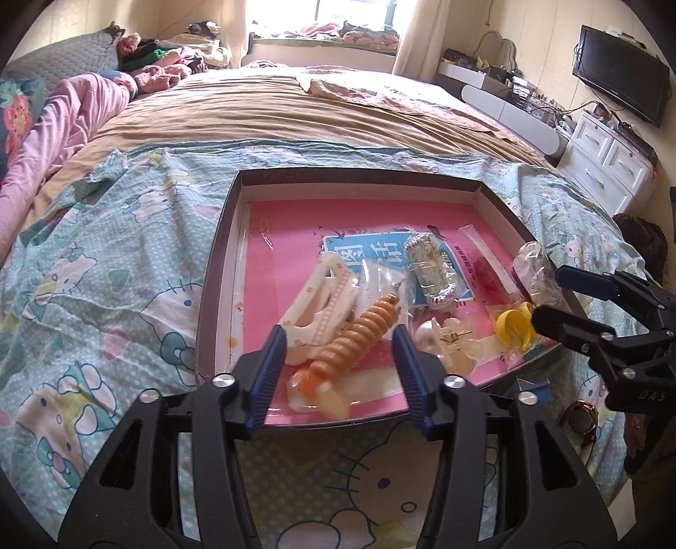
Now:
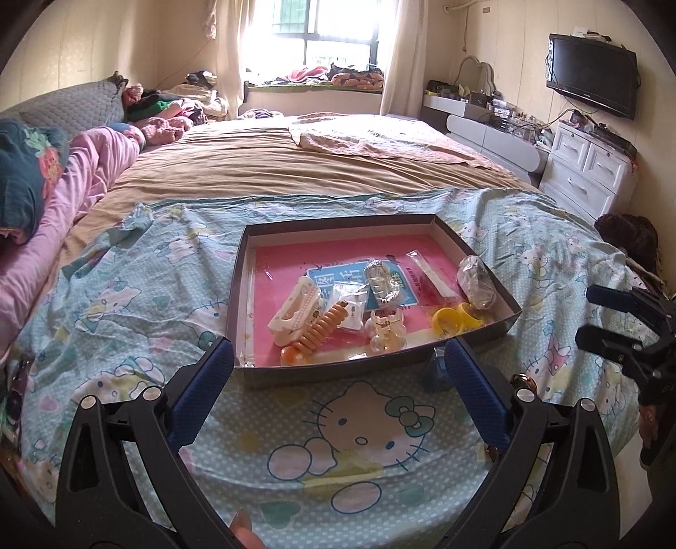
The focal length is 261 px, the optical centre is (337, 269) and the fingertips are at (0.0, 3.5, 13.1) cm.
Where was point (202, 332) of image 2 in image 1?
[165, 333]
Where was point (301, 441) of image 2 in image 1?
[325, 516]
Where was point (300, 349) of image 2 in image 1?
[327, 374]
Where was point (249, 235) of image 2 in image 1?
[243, 185]
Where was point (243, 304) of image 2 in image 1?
[227, 288]
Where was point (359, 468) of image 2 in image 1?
[404, 542]
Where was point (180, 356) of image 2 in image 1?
[135, 371]
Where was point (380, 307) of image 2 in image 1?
[430, 305]
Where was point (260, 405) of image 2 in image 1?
[258, 460]
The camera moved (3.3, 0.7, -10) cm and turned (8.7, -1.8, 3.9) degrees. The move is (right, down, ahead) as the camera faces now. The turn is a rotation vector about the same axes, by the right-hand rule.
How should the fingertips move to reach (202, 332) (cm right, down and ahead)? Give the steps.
In image 1: (165, 333)
Lens distortion: noticeable, but triangulation still works here
With the camera's turn undone = (165, 333) rotated by (-8.7, 1.8, -3.9) degrees = (174, 387)
Shift in y = 387 − 332 = 55 px
Pixels from centre = 387 − 269 = 118 px
Depth = (focal length × move down − pixels from centre × move ahead) / shift = (261 × 0.7 − 118 × (-10)) / 55 = (182.7 − (-1180)) / 55 = 1362.7 / 55 = 24.8 cm
Right of the camera ≈ -14.6 cm
Down from the camera ≈ 6.7 cm
From the fingertips = (right, down, depth) − fingertips = (-14.6, 6.7, 24.8) − (0.0, 3.5, 13.1) = (-14.6, 3.2, 11.7) cm
Is that point where the fingertips would close? no
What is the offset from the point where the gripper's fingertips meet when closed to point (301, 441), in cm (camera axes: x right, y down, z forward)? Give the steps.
In image 1: (325, 516)
Lens distortion: too large to triangulate
Depth by eye ≈ 17.0 cm
Right of the camera ≈ -2.8 cm
Down from the camera ≈ 13.4 cm
From the fingertips = (right, down, depth) − fingertips = (-2.8, 13.4, 17.0) − (0.0, 3.5, 13.1) = (-2.8, 9.9, 3.9) cm
Is that point where the fingertips would close? no
